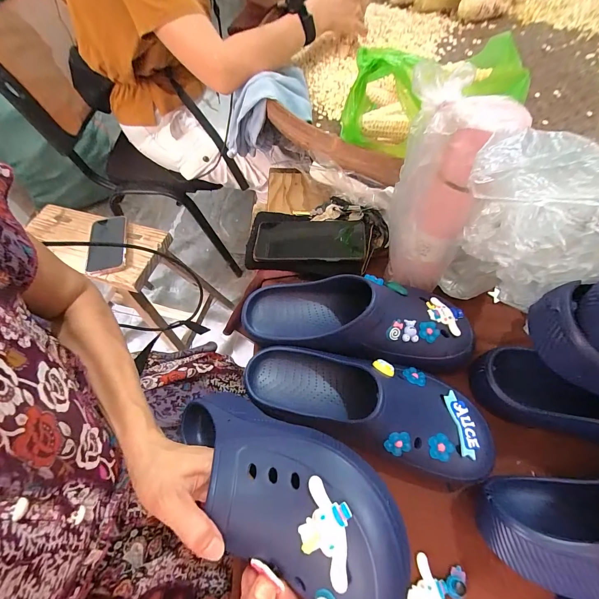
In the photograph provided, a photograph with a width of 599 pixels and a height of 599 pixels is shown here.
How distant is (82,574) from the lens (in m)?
0.25

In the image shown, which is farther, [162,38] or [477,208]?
[162,38]

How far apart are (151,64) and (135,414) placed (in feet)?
2.71

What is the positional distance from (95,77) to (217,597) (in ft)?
3.59

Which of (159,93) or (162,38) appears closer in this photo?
(162,38)

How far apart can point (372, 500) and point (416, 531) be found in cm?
15.2

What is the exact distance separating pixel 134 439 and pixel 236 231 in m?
1.25

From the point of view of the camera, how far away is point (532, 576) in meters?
0.25

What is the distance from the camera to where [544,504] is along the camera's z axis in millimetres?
304

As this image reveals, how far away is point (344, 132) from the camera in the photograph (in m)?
0.45

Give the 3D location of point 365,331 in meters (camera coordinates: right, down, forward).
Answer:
(0.075, 0.037, 0.344)

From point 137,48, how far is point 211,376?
2.395 feet

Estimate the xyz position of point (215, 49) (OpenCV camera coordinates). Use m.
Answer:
(-0.169, -0.504, 0.610)

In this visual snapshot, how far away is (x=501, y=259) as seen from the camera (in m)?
0.26

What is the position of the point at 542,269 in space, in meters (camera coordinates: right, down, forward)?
(0.207, -0.025, 0.257)

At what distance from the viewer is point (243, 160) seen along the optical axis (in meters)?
0.82

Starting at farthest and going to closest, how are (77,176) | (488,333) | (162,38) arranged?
(77,176) → (162,38) → (488,333)

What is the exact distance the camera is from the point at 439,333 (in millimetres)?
363

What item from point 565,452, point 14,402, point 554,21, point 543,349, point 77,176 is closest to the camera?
point 14,402

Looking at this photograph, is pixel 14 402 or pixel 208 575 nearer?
pixel 14 402

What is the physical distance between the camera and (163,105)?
2.765ft

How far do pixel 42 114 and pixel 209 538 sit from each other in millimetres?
1090

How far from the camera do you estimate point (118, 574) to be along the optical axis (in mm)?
309
